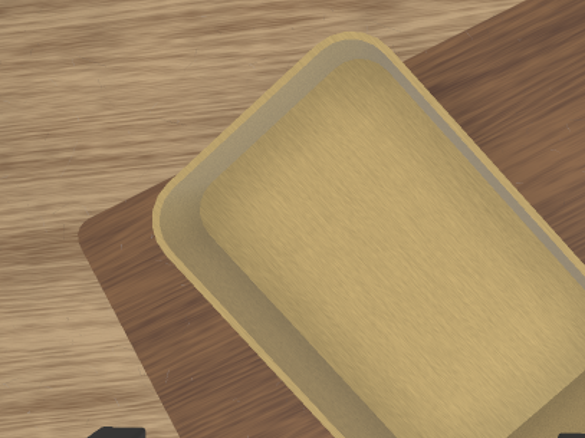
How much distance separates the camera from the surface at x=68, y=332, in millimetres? 466 millimetres.
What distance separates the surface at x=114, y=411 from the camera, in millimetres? 466 millimetres, roughly.
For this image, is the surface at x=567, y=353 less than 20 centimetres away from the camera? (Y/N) N
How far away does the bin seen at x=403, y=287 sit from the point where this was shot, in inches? Close to 16.5 inches.
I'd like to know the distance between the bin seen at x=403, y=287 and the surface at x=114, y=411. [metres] It's about 0.216 metres.
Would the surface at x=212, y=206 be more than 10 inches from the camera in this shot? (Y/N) Y
